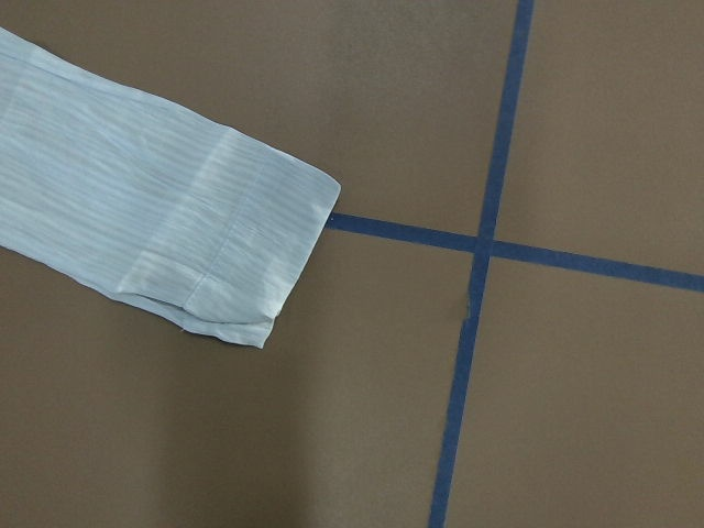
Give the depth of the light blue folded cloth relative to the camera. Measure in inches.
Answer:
12.0
